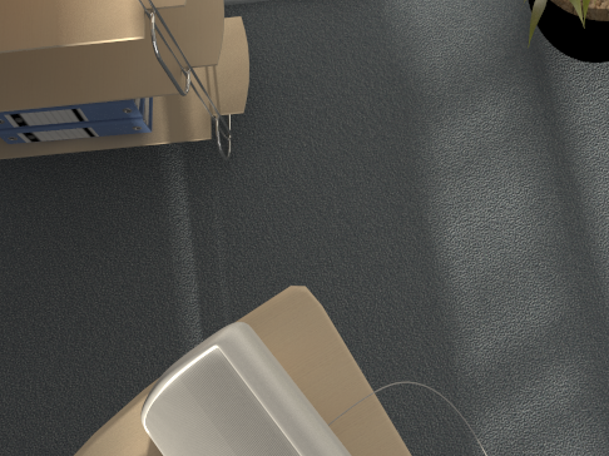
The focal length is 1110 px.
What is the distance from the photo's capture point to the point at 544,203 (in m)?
2.39

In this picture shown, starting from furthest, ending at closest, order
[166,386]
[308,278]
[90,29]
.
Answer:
[308,278]
[90,29]
[166,386]

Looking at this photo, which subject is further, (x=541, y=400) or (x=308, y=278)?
(x=308, y=278)

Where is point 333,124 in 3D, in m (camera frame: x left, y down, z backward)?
(-0.07, -0.23, -2.52)

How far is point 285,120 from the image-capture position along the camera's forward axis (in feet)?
8.32

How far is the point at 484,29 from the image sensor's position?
2.52 metres

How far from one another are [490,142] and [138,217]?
2.64 ft

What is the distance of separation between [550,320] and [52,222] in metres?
1.13

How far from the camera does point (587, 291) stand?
2.32m

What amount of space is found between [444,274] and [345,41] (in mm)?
603

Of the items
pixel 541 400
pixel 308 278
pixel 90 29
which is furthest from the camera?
pixel 308 278

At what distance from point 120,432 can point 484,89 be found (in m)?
1.23

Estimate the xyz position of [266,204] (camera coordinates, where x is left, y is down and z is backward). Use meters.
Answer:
(0.08, -0.05, -2.49)

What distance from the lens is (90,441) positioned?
5.40ft

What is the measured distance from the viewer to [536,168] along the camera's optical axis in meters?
2.41

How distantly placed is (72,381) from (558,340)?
1.03 metres

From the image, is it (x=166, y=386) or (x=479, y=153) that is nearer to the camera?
(x=166, y=386)

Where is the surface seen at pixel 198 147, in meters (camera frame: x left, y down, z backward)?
(0.24, -0.19, -2.55)

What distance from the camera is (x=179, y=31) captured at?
2.21m

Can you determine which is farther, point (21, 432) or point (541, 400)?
point (21, 432)

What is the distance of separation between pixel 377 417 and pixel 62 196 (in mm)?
1228

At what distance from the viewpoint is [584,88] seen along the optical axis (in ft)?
8.02

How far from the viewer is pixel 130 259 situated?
2.50 meters
